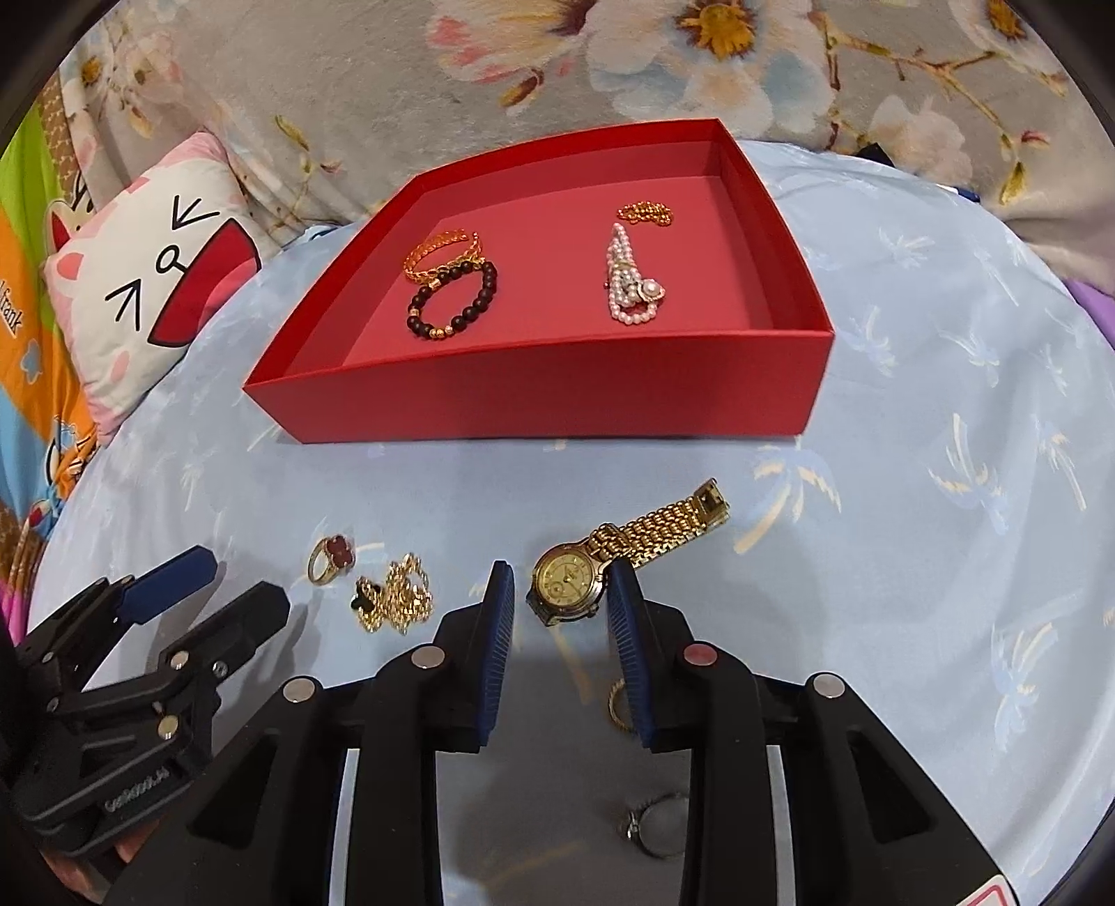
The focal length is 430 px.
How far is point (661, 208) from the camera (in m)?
0.23
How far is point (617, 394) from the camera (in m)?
0.14
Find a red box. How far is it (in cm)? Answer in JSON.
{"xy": [733, 353], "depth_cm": 11.1}
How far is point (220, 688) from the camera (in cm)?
12.4
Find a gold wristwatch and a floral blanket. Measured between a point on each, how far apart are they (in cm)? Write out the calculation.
Gold wristwatch: at (566, 583), depth ~ 12.2 cm
Floral blanket: at (342, 127), depth ~ 33.1 cm
Difference across the image ~ 49.6 cm
Depth difference = 33.1 - 12.2 = 20.9 cm
Straight-line distance = sqrt(difference across the image**2 + depth difference**2) = sqrt(49.6**2 + 20.9**2) = 53.8 cm
